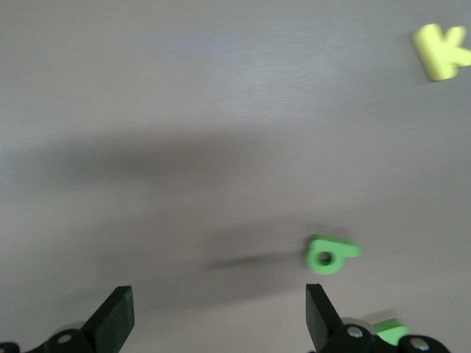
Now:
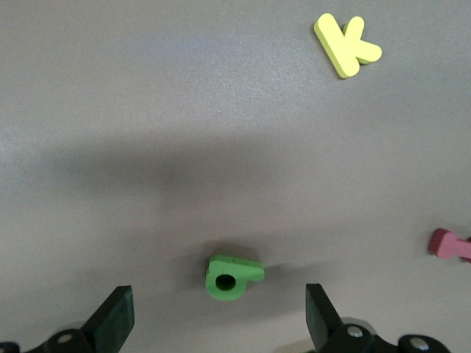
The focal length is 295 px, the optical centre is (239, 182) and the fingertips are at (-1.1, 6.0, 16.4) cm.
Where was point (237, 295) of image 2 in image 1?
[336, 269]
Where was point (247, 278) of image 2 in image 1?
[343, 254]
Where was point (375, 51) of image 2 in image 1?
[470, 57]
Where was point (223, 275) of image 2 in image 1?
[324, 251]
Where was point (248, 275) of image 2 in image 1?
[344, 252]
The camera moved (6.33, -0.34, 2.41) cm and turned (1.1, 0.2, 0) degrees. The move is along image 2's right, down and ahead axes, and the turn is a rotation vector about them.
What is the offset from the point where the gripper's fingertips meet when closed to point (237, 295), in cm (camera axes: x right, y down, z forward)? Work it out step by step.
Match in image 1: (336, 269)
Lens distortion: small
Without the rotation = (336, 269) rotated by (-1.1, -0.2, 0) degrees = (335, 275)
Parallax in x = 335 − 237 = 98 px
Pixels from centre = 335 − 239 = 96 px
Depth = (focal length × move right − pixels from centre × move ahead) / parallax = (295 × 6.33 − 96 × 2.41) / 98 = (1867.35 − 231.36) / 98 = 1635.99 / 98 = 16.7 cm
Right of the camera = (x − centre x) × depth / focal length = (237 − 239) × 16.7 / 295 = -0.1 cm
Down from the camera = (y − centre y) × depth / focal length = (295 − 182) × 16.7 / 295 = 6.4 cm
From the fingertips = (right, down, depth) − fingertips = (-0.1, 6.4, 16.7) − (-1.1, 6.0, 16.4) = (1.0, 0.4, 0.3) cm
Is that point where the fingertips would close? yes
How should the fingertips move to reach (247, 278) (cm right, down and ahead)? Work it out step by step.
Match in image 1: (343, 254)
Lens distortion: small
Without the rotation = (343, 254) rotated by (-1.1, -0.2, 0) degrees = (342, 260)
Parallax in x = 342 − 247 = 95 px
Pixels from centre = 342 − 239 = 103 px
Depth = (focal length × move right − pixels from centre × move ahead) / parallax = (295 × 6.33 − 103 × 2.41) / 95 = (1867.35 − 248.23) / 95 = 1619.12 / 95 = 17.0 cm
Right of the camera = (x − centre x) × depth / focal length = (247 − 239) × 17.0 / 295 = 0.5 cm
Down from the camera = (y − centre y) × depth / focal length = (278 − 182) × 17.0 / 295 = 5.5 cm
From the fingertips = (right, down, depth) − fingertips = (0.5, 5.5, 17.0) − (-1.1, 6.0, 16.4) = (1.6, -0.5, 0.6) cm
Is that point where the fingertips would close? maybe
